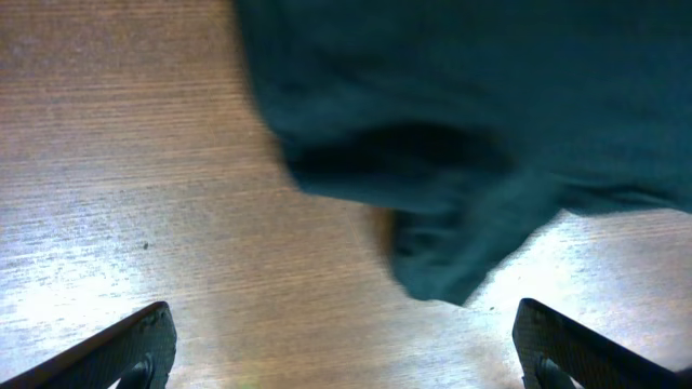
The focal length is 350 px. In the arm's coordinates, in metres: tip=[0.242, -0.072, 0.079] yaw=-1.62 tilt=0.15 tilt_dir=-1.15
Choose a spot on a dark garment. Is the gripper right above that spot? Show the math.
Dark garment: at (479, 115)
Spot straight below the gripper: (322, 195)
Gap right in the image ≈ 0.079 m
Gap up in the image ≈ 0.039 m
Image right, in the arm's axes = (cos(yaw), sin(yaw)) = (cos(-1.62), sin(-1.62)) = (-0.049, -0.999)
Image up, in the arm's axes = (-sin(yaw), cos(yaw)) = (0.999, -0.049)
Move = gap right * image right + gap up * image up = 0.079 * (-0.049, -0.999) + 0.039 * (0.999, -0.049) = (0.035, -0.081) m
Goal = tip + move = (0.242, -0.072) + (0.035, -0.081) = (0.277, -0.153) m
Distance to move = sqrt(0.035^2 + (-0.081)^2) = 0.088 m
Lined up (within 0.02 m)? 0.088 >= 0.02, so no
